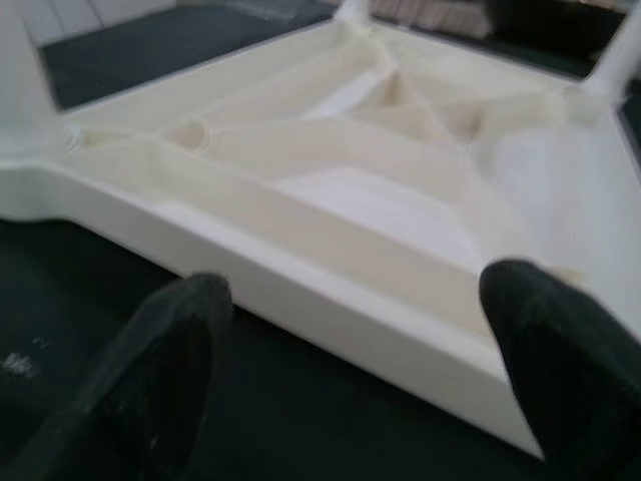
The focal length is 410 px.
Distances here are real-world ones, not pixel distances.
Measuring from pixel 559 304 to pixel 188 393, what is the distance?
68 mm

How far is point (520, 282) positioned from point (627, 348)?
2.1 centimetres

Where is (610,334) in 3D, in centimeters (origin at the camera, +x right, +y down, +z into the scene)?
(4.5, 1.6, 6.3)

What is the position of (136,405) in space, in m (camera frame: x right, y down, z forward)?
(-0.028, 0.026, 0.060)

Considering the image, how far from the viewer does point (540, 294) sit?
0.073 metres

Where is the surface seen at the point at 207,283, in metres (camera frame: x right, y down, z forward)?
(-0.025, 0.011, 0.088)

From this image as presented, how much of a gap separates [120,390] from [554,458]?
74 millimetres

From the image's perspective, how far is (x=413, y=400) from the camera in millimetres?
139

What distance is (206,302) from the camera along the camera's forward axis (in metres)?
0.082

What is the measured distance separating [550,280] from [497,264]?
0.63 inches

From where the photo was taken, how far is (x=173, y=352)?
2.68 inches

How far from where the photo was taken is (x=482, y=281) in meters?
0.098

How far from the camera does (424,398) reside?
13.5 centimetres

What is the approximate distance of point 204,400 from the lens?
8.3cm

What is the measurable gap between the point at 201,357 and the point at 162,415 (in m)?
0.015

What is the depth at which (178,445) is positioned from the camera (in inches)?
2.80

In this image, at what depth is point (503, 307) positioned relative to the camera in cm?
8.4
